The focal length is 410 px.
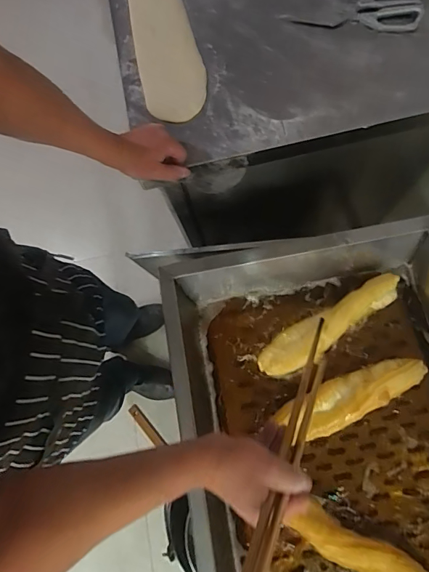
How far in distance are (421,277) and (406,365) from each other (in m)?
0.16

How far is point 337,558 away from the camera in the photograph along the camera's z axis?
0.64m

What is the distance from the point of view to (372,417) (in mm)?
717

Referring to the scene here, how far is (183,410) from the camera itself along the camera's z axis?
0.66 m

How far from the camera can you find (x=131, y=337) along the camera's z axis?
1.34 m

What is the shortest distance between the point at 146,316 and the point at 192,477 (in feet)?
3.09

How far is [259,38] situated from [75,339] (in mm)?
567

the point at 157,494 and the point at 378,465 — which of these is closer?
the point at 157,494

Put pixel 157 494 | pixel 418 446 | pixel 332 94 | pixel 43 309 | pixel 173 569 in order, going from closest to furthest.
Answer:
1. pixel 157 494
2. pixel 43 309
3. pixel 332 94
4. pixel 418 446
5. pixel 173 569

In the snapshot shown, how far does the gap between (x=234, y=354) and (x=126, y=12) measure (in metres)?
0.65

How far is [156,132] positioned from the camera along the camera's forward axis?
575 millimetres

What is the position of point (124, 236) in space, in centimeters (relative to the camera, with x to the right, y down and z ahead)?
(-33.1, -19.2, 148.1)

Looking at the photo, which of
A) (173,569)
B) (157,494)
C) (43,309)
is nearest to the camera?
(157,494)

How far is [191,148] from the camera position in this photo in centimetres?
61.8

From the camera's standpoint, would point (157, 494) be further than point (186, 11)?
No

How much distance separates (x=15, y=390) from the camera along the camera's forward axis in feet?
1.42

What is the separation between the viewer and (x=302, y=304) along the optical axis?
0.74 m

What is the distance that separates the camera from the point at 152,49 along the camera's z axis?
2.151 feet

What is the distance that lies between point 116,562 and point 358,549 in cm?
98.4

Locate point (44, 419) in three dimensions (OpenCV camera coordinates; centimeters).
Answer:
(-20.8, 15.6, 53.1)

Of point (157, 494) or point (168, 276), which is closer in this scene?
point (157, 494)

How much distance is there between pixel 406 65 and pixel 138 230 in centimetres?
105.5

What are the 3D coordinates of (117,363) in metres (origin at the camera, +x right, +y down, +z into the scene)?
(-0.278, 0.207, 1.210)
